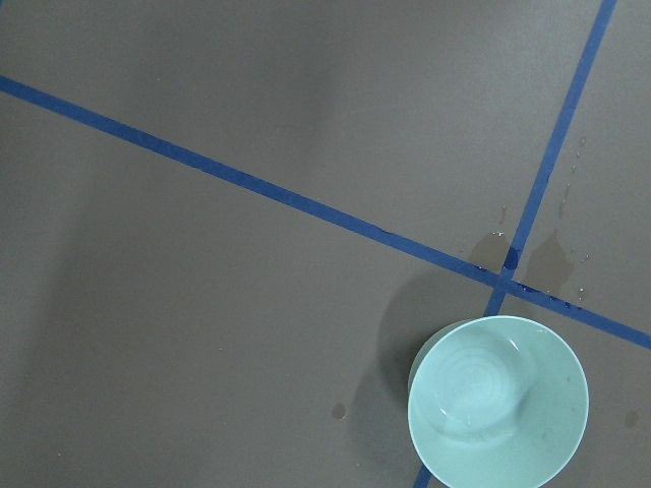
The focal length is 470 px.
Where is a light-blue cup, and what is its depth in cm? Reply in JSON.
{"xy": [498, 409], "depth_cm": 34.1}
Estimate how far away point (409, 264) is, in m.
0.340
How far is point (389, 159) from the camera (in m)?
0.335
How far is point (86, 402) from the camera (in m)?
0.331
